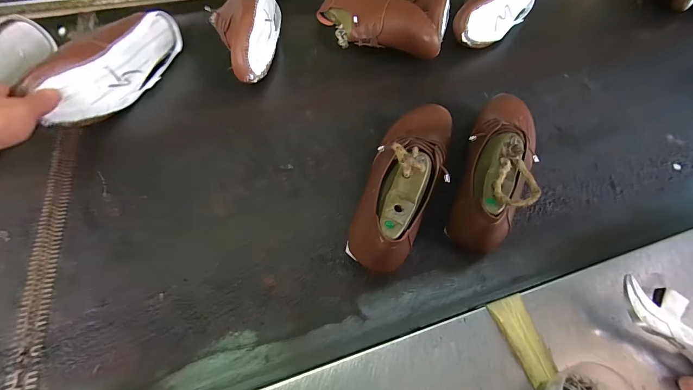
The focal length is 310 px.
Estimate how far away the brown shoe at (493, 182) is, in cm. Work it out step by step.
Opposite edges: (519, 97), (478, 252)
Physical span parallel to the image plane ≈ 20.0 cm
Span in the image = sqrt((519 - 478)^2 + (252 - 97)^2) = 160 px
Depth = focal length * physical span / span in the image = 310 * 20.0 / 160 = 38.8 cm
